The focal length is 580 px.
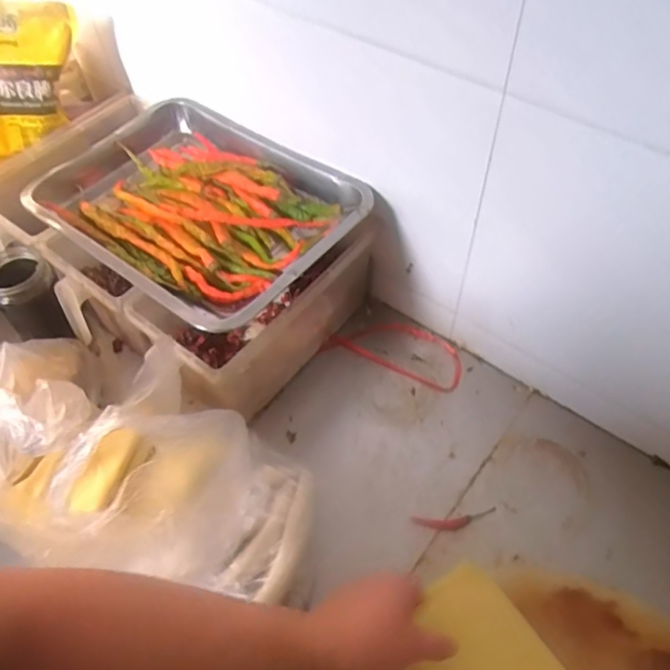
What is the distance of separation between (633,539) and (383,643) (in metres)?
0.303

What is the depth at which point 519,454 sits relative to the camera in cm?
66.7

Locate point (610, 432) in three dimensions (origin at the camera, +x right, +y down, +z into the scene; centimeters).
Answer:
(32.4, 11.4, 68.3)

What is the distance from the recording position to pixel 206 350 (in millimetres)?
715

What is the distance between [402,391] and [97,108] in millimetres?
590

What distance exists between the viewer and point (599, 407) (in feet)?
2.235

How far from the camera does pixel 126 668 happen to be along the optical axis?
14.00 inches

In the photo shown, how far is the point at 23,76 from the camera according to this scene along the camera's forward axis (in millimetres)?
764

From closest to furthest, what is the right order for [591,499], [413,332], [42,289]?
[591,499] < [42,289] < [413,332]

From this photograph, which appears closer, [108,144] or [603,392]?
[603,392]

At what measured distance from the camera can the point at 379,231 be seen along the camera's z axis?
0.682 m

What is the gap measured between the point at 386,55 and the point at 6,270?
80.4cm

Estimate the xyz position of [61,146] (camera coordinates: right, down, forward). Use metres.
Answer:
(-0.379, -0.261, 0.804)

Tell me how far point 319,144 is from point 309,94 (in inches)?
4.63

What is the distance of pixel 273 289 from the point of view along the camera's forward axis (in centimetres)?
57.3

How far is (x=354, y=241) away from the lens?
2.174 ft

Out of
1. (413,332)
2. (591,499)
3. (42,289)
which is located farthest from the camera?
(413,332)

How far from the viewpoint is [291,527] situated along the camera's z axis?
57.6cm

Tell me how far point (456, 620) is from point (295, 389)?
1.062 ft

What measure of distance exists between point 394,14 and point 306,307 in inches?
35.87

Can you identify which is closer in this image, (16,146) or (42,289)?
(42,289)

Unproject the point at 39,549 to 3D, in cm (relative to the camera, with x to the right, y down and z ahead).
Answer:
(-20.7, 15.1, 40.8)

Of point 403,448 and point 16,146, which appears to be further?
point 16,146
